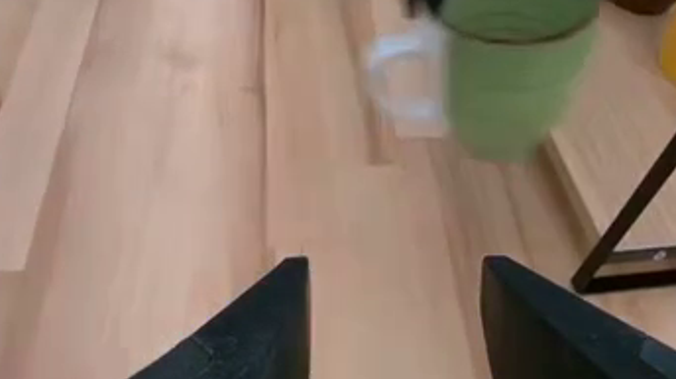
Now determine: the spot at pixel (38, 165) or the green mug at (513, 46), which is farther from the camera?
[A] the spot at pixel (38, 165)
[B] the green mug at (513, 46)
A
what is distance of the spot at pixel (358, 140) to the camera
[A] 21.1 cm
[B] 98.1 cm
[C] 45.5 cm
C
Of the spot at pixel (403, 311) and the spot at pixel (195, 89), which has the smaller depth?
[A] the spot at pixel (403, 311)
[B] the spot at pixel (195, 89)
A
